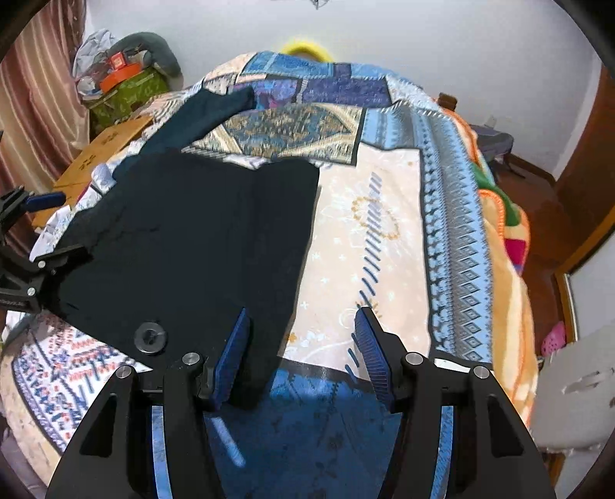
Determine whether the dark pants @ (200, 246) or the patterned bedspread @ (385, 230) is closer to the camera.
dark pants

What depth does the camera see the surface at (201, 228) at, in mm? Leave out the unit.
173

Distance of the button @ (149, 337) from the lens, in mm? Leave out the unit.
112

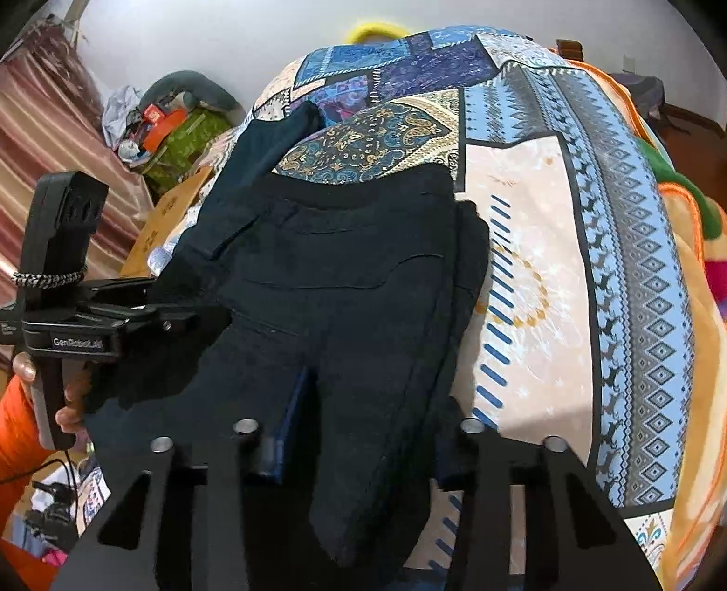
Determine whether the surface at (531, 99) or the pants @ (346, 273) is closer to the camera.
pants @ (346, 273)

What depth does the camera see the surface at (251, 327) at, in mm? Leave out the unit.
158

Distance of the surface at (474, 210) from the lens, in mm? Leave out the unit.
164

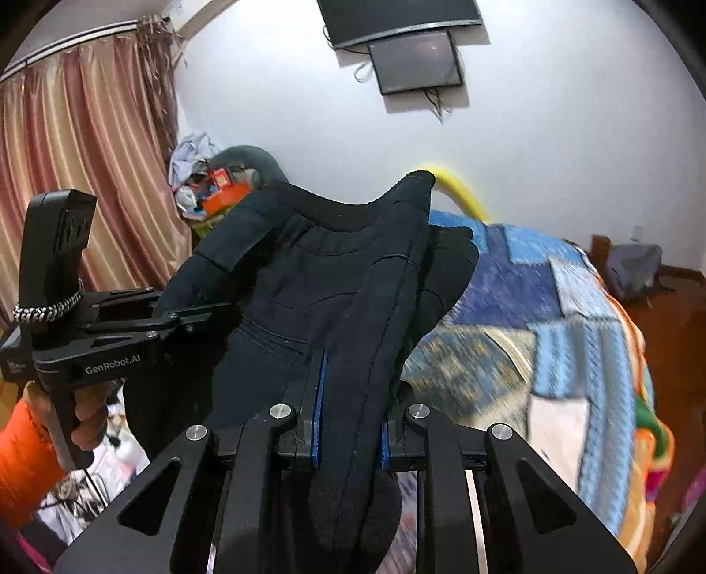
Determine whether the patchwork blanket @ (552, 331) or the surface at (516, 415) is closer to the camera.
surface at (516, 415)

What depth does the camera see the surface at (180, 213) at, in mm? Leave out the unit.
1498

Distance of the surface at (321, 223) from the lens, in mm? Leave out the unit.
218

